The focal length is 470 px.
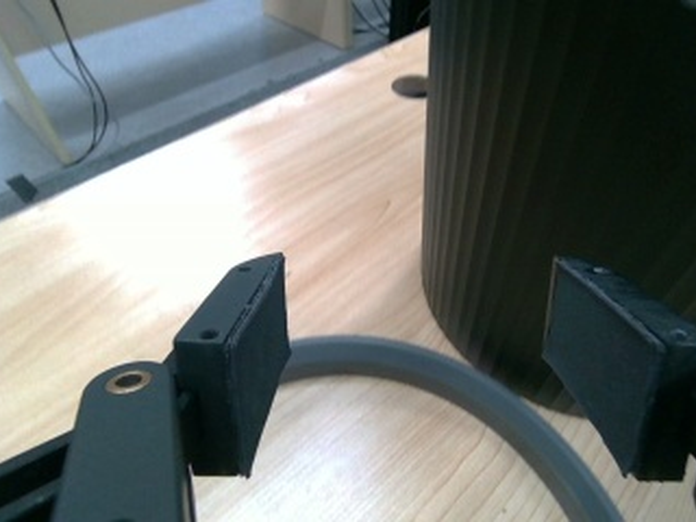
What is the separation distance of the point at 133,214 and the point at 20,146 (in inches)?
60.76

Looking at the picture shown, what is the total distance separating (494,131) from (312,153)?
25.7cm

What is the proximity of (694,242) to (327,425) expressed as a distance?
0.183 meters

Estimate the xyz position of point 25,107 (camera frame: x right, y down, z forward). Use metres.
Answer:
(-0.981, -0.467, 1.478)

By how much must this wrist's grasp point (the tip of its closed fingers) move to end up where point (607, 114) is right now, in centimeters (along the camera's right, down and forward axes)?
(5.5, -4.7, 1.4)

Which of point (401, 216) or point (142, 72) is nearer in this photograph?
point (401, 216)

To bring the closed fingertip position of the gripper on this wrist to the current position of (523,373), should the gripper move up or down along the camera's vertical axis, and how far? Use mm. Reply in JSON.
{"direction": "down", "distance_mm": 50}

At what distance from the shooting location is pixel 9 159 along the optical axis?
59.96 inches

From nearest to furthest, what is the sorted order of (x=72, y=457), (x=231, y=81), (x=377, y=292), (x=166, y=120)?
(x=72, y=457) → (x=377, y=292) → (x=166, y=120) → (x=231, y=81)

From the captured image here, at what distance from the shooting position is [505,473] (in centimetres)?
22.5

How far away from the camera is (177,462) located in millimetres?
54

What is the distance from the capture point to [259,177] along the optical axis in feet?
1.257

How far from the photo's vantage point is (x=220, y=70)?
1.875 meters

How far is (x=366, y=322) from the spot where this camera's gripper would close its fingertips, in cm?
17.8

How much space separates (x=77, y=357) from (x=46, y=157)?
1524 millimetres

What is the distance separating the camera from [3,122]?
1.671 metres

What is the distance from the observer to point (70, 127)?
64.44 inches

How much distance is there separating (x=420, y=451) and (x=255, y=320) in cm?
18.3

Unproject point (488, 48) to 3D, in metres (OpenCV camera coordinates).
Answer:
(0.045, -0.068, 0.148)

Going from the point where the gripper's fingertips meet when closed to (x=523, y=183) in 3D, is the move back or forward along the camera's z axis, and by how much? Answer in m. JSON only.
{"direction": "forward", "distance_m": 0.053}

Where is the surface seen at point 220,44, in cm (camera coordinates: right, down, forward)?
(-53.9, -92.2, 202.8)

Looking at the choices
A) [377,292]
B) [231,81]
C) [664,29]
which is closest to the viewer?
[664,29]

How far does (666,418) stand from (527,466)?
18.2cm

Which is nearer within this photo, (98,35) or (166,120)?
(166,120)

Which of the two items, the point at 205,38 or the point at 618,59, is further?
the point at 205,38

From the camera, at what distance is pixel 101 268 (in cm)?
32.3

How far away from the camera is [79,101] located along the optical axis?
1751mm
